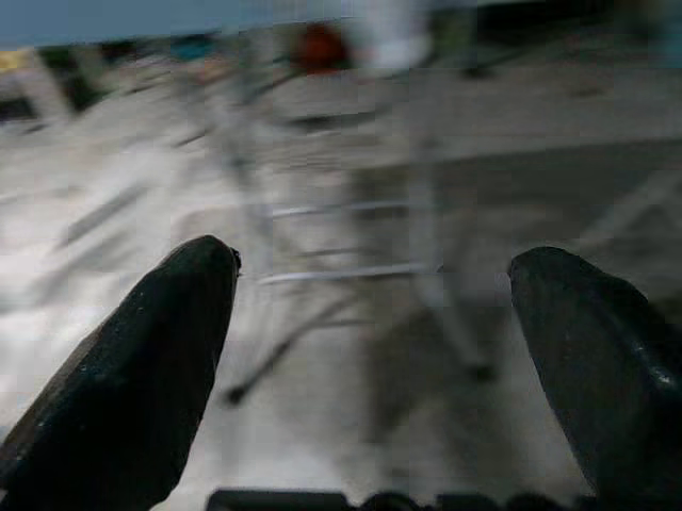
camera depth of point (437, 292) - 97.1 centimeters
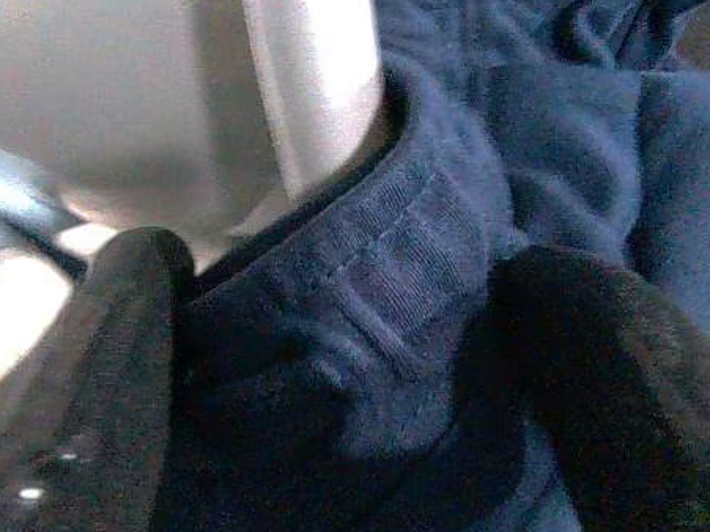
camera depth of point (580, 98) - 13.3 centimeters
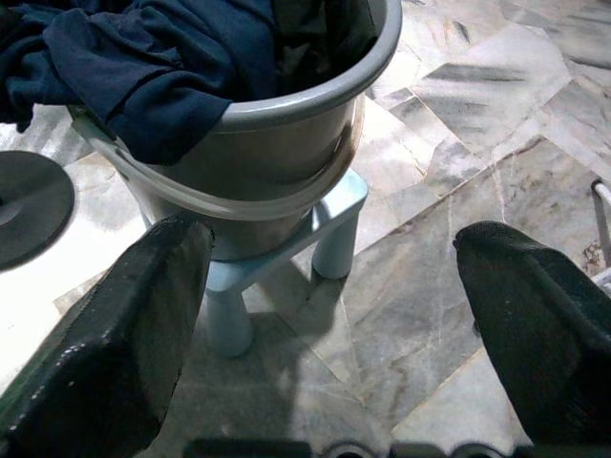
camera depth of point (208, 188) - 29.4 centimeters
